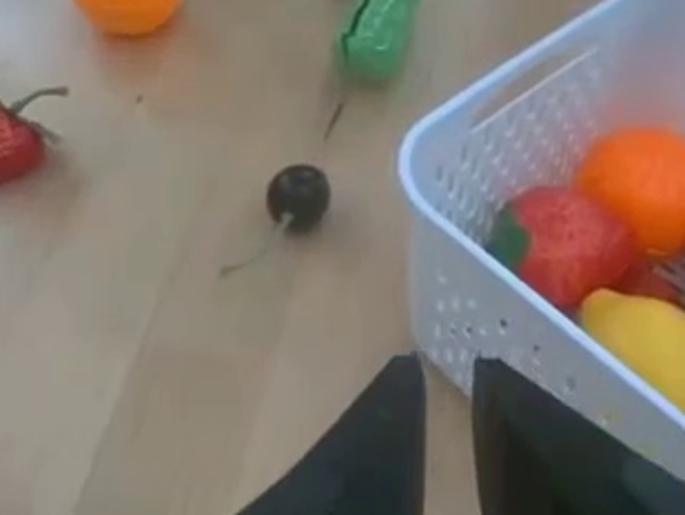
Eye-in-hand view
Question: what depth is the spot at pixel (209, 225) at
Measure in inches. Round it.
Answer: Roughly 11 in

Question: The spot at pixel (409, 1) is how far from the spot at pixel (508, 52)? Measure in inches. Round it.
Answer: Roughly 2 in

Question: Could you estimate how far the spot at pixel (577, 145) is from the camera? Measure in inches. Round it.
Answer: Roughly 10 in

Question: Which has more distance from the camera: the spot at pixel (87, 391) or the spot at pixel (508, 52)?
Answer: The spot at pixel (508, 52)

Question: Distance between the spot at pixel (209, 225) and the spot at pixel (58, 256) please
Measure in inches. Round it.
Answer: Roughly 2 in

